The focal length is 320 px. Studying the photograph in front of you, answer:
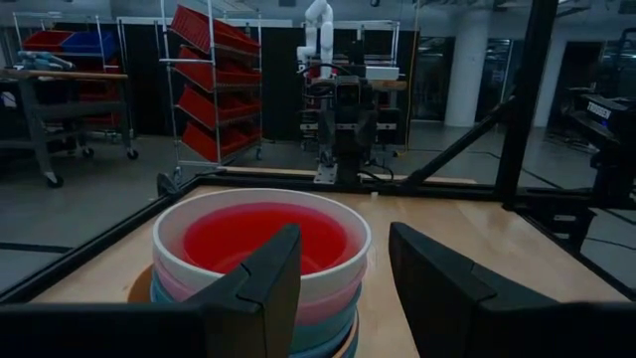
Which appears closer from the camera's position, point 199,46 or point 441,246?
point 441,246

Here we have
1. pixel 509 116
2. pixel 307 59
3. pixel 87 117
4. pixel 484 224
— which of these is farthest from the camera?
pixel 87 117

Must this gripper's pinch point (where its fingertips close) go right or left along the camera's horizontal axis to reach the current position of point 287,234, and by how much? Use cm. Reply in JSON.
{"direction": "left", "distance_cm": 2.0}

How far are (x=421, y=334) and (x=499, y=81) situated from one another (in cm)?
597.2

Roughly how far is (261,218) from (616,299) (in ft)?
1.496

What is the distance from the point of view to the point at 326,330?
0.200 m

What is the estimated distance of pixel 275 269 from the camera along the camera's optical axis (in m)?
0.071

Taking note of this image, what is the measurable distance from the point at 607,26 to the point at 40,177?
7.464 metres

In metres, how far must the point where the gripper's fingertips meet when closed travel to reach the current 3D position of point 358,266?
0.100

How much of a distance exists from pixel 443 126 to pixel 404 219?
16.982 feet

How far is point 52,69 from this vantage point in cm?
338.0

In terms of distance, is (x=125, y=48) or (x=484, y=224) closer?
(x=484, y=224)

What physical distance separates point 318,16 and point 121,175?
2.339 meters

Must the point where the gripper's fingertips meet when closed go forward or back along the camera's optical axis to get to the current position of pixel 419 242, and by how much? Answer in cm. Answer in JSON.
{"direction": "back", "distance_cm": 2.0}

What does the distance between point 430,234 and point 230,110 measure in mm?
2809

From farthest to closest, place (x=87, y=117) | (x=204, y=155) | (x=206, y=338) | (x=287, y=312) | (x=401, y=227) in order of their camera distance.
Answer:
(x=87, y=117)
(x=204, y=155)
(x=401, y=227)
(x=287, y=312)
(x=206, y=338)

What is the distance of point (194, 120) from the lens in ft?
9.828

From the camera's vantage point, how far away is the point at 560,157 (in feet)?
14.917

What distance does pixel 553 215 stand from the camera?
73.8cm

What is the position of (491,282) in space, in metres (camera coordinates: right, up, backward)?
(0.035, -0.021, -0.066)

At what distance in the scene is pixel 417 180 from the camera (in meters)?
0.764

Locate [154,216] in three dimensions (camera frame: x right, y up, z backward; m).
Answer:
(-0.309, -0.064, -0.596)

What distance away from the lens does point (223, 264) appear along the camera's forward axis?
27.3cm

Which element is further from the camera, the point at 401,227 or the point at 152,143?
the point at 152,143

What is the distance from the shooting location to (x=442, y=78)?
16.830 ft

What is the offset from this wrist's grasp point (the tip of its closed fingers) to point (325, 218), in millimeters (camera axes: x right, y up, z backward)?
(-6, -11, -164)

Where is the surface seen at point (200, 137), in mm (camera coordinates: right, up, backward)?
(-1106, 409, -2958)
